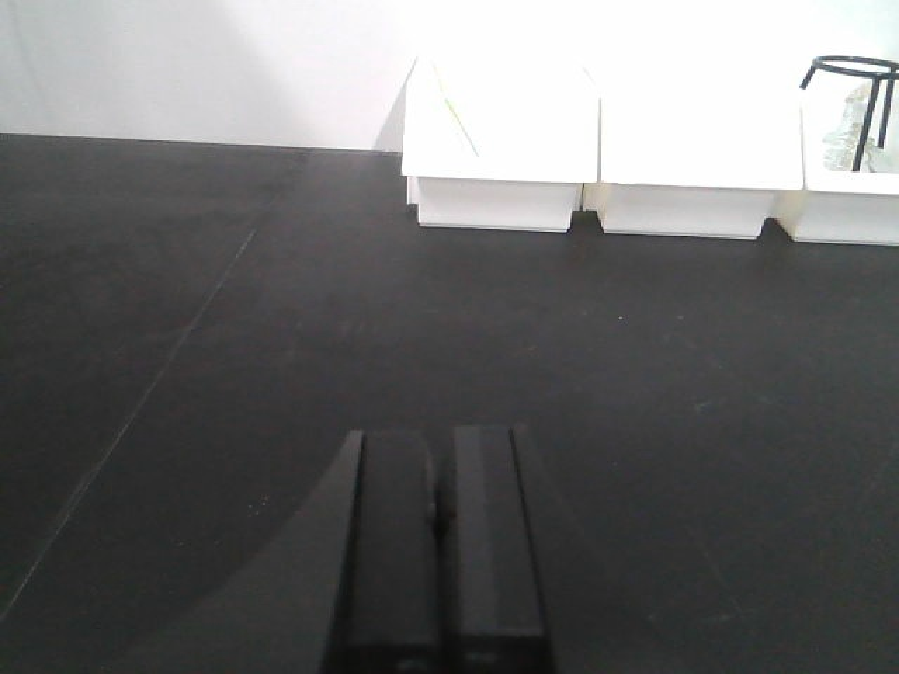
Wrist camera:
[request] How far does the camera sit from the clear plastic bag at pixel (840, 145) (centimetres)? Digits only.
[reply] 61.9
